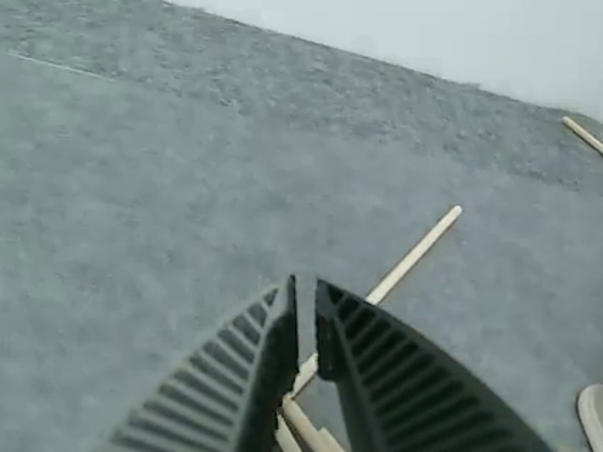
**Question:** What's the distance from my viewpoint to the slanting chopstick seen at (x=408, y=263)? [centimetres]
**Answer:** I'd estimate 26.5cm.

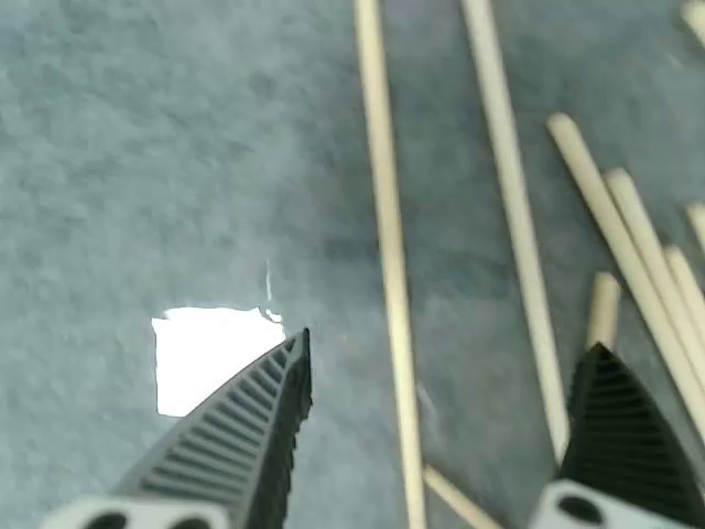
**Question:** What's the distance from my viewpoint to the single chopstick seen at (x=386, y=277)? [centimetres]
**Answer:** I'd estimate 14.9cm.

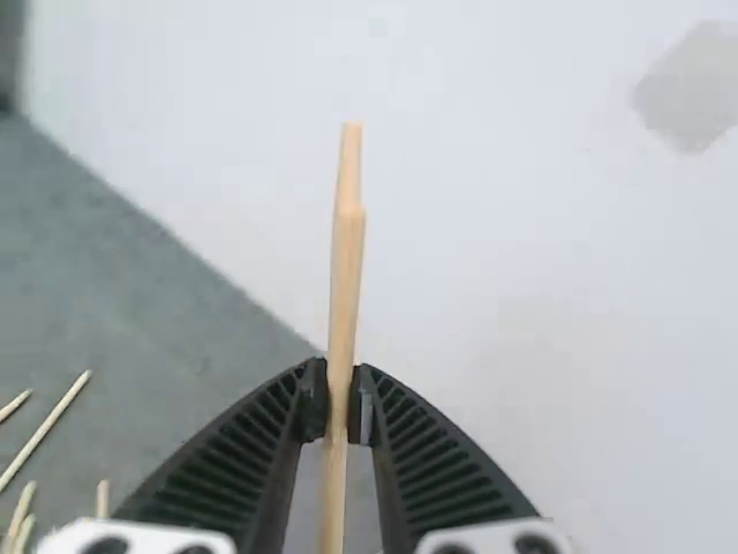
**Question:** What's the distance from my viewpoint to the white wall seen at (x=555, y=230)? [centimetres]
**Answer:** I'd estimate 37.3cm.

